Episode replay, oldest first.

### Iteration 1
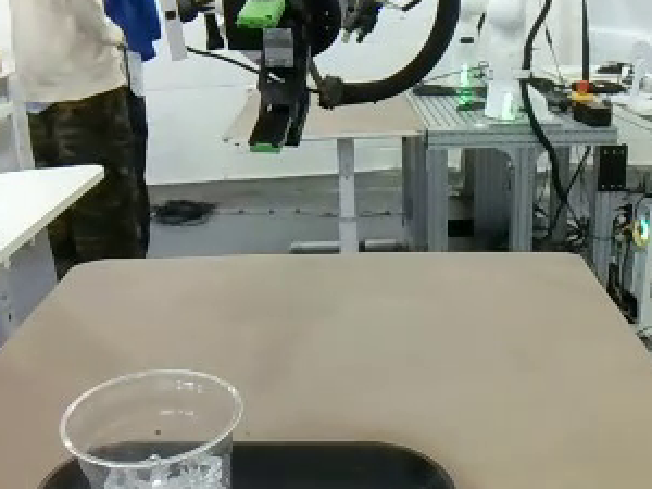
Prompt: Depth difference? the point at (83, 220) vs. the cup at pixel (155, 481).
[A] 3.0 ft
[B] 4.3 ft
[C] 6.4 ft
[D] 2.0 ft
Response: C


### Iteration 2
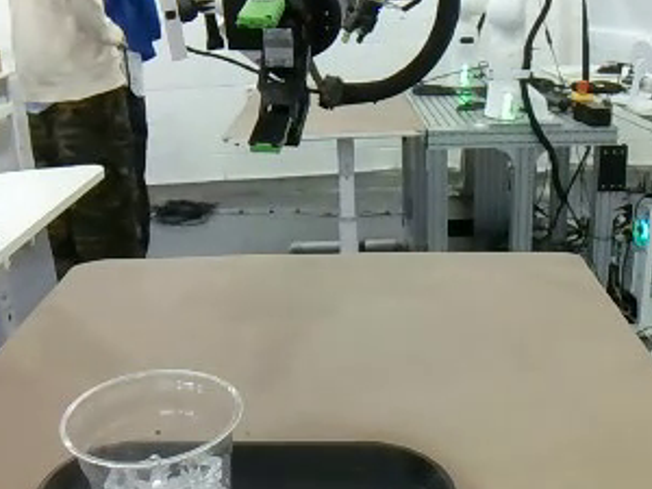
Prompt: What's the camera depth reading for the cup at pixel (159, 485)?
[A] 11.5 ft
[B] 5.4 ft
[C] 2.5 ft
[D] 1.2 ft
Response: D

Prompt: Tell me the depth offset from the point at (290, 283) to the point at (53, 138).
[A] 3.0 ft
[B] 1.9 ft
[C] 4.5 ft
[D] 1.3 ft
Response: C

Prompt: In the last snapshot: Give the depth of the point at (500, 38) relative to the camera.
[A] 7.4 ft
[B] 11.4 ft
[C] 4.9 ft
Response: A

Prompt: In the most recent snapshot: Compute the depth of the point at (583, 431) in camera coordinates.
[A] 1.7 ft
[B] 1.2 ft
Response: A

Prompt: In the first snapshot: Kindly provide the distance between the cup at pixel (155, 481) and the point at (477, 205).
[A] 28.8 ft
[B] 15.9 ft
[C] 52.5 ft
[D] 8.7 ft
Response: D

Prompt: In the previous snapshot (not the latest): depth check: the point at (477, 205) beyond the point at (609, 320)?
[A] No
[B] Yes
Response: B

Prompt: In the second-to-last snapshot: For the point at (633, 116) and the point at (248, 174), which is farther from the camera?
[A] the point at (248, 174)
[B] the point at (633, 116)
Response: A

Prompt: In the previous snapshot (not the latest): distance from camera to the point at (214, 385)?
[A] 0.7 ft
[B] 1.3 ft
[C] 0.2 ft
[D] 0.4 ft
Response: B

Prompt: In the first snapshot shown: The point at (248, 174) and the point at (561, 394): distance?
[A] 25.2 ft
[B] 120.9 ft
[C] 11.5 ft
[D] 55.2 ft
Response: C

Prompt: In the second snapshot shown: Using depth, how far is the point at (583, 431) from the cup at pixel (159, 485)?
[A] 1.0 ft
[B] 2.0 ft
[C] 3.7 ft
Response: A

